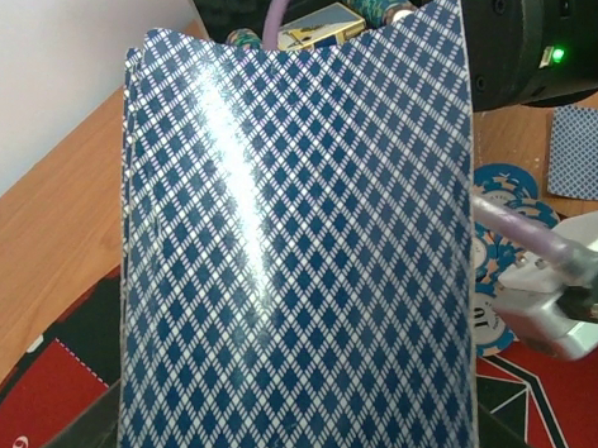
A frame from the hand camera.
Pixel (29, 167) from pixel (592, 165), distance, in cm? Answer in JSON. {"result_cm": 56.4}
depth of pixel (243, 209)
(Unit: cm) Answer in JSON. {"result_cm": 7.3}
Tell me the distance from the viewpoint to pixel (29, 167). (Unit: cm) Answer in JSON. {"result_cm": 56.8}
Work out how far pixel (570, 208) is from the camera's viewpoint. (Unit: cm) Answer in JSON. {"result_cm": 31.9}
Give me the range from the camera to pixel (592, 165). (Unit: cm) Answer in JSON. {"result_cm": 33.1}
